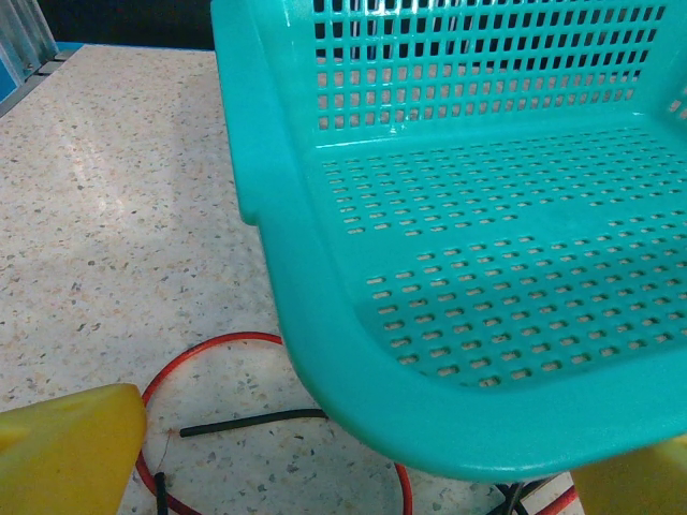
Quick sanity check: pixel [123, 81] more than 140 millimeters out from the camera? Yes.
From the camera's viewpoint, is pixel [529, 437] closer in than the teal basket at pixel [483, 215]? Yes.
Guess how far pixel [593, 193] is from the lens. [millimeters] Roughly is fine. 261 millimeters.
